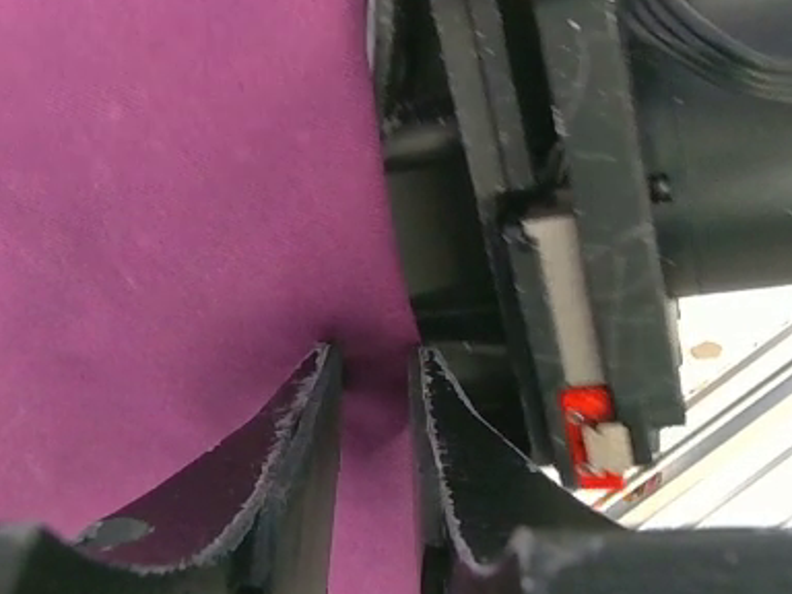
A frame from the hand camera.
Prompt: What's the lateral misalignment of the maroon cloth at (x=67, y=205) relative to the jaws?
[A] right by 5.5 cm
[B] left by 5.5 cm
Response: B

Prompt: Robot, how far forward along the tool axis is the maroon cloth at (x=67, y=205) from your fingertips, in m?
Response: 0.017 m

